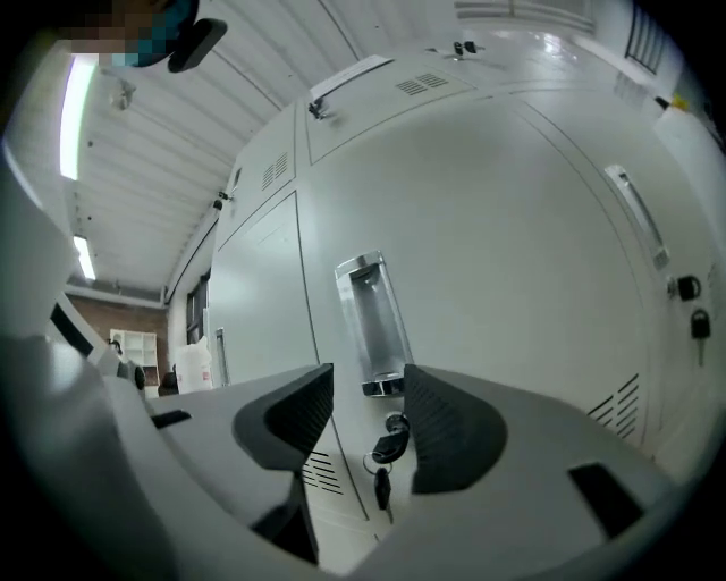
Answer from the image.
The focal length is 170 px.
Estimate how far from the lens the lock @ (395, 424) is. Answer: The lock @ (395, 424) sits about 11.6 cm away.
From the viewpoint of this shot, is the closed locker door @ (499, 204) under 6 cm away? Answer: no
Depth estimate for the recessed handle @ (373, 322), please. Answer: It's roughly 13.6 cm from the lens.
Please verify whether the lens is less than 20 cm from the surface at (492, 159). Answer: yes
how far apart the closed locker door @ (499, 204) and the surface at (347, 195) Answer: I'd say 14.4 cm.
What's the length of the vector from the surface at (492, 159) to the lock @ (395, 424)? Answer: ~24.5 cm
